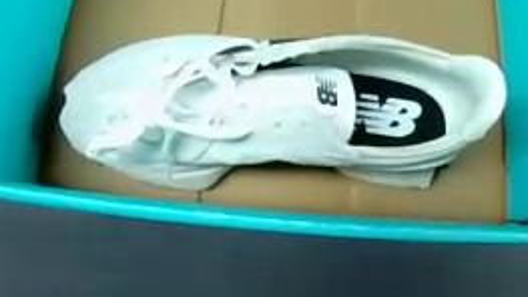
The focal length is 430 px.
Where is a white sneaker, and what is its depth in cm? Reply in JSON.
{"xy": [282, 109], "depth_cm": 23.6}
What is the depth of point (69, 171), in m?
0.29
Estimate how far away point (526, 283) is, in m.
0.35
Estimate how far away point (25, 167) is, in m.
0.26
